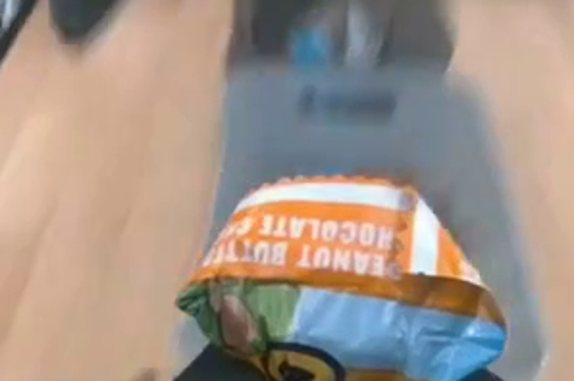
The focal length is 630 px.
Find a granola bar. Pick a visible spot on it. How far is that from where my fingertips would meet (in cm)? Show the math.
Where the fingertips would meet: pixel (326, 343), depth ≈ 10.9 cm
Granola bar: pixel (338, 324), depth ≈ 7.4 cm
Ahead = object depth - fingertip depth = 7.4 - 10.9 = -3.5 cm
Right of the fingertips ≈ -0.2 cm
Down from the fingertips ≈ -0.8 cm
Straight-line distance = √(ahead² + right² + down²) = √((-3.5)² + (-0.2)² + (-0.8)²) = 3.6 cm
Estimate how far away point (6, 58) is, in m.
0.525
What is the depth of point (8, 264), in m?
0.360
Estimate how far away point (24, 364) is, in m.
0.313
